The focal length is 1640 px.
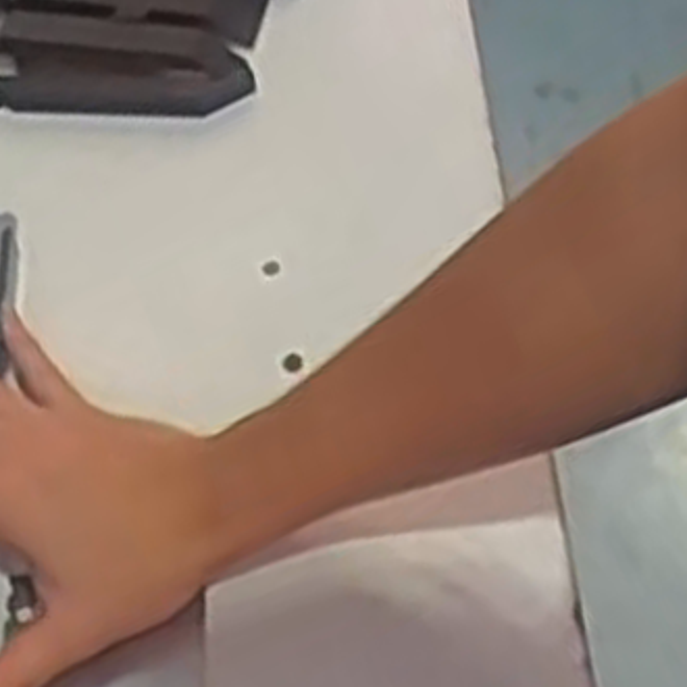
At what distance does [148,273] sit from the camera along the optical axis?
2.472 feet

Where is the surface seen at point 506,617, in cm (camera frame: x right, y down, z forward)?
(6.2, 10.4, 63.6)

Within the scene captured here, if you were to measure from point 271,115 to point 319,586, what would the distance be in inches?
10.22

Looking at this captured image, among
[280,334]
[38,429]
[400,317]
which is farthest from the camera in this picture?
[280,334]

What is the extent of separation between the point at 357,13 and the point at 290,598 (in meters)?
0.34

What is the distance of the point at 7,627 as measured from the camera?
659 mm

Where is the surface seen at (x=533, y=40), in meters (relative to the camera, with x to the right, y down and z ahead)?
(0.252, -0.400, 2.142)

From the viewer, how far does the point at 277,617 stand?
2.122ft

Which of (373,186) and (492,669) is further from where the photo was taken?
(373,186)

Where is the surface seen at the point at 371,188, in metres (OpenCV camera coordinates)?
(0.013, -0.074, 0.774)

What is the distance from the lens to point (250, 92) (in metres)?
0.81

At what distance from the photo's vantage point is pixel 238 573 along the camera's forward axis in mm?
656

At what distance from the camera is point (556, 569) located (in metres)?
0.65

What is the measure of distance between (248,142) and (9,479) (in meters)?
0.24

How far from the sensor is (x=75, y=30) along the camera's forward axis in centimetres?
82.4

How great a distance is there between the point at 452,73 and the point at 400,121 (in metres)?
0.04

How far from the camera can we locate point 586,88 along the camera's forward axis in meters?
2.10

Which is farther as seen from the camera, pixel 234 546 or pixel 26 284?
pixel 26 284

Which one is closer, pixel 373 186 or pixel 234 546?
pixel 234 546

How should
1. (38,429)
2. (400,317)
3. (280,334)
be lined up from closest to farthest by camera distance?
1. (400,317)
2. (38,429)
3. (280,334)

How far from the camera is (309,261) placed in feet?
2.47

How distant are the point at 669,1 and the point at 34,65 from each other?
1486 mm

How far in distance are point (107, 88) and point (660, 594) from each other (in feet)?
3.40
